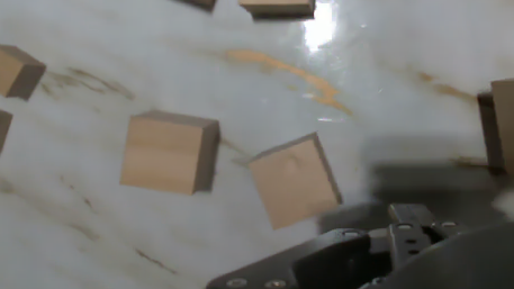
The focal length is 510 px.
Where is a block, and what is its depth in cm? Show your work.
Location: (289, 169)
Endpoints: (280, 145), (308, 217)
Apparent span = sqrt((308 - 280)^2 + (217 - 145)^2) = 77 px
Actual span: about 5.3 cm
Distance from the camera = focal length * actual span / apparent span = 510 * 5.3 / 77 = 35.1 cm
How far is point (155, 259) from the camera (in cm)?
40.0
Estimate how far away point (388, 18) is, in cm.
39.1
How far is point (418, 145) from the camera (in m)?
0.392
